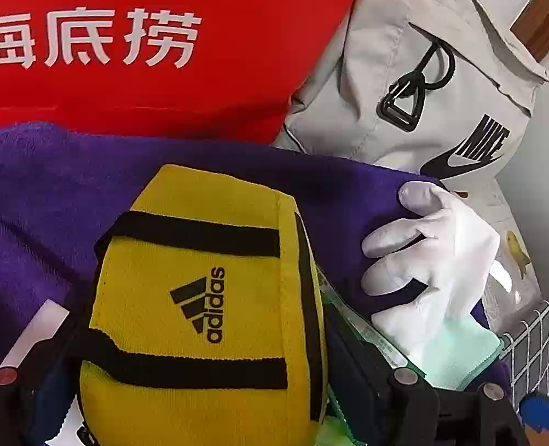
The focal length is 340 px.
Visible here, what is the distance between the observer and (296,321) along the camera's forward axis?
10.6cm

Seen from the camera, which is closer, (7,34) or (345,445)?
(7,34)

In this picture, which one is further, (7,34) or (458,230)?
(458,230)

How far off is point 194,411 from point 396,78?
203 millimetres

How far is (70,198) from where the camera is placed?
14.3cm

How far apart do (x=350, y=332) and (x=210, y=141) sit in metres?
0.117

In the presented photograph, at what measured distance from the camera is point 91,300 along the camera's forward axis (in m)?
0.090

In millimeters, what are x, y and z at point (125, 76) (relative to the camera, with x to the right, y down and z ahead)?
(-61, -63, 123)

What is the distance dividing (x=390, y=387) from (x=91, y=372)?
0.081m

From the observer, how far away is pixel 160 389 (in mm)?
81

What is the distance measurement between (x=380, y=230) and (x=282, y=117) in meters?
0.092

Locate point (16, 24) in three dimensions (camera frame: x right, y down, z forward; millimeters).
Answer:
(-90, -75, 80)

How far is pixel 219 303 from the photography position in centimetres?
10.3

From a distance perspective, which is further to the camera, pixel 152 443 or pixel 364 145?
pixel 364 145

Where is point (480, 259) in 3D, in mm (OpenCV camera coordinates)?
(125, 21, 173)

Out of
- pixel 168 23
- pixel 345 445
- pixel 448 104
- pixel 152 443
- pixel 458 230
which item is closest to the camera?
pixel 152 443

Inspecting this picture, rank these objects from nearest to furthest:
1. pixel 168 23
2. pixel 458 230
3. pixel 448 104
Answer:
pixel 168 23 → pixel 458 230 → pixel 448 104

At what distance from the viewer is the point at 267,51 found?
0.443ft

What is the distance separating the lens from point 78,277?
138 millimetres

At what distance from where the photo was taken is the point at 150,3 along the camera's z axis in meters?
0.096

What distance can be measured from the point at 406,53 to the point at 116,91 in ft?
0.555

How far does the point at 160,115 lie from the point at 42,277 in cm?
9.7

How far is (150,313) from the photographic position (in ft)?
0.308
